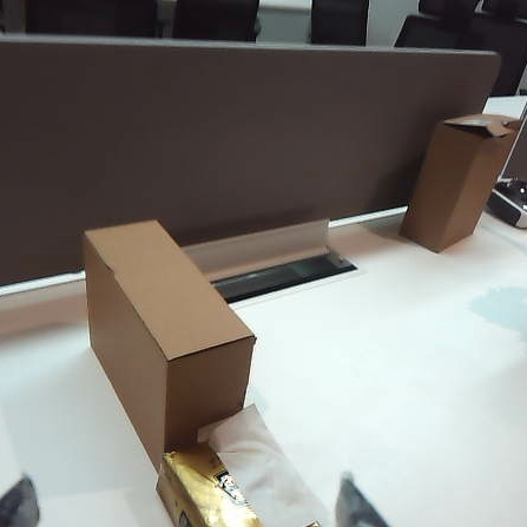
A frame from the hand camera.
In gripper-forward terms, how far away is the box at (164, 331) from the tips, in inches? approx. 13.4 inches
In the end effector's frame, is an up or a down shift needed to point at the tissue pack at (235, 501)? down
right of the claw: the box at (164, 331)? no
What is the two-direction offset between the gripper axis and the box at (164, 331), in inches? 2.4 inches left / 7.7 inches down
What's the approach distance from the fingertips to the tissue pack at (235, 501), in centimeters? approx. 26.0 centimeters
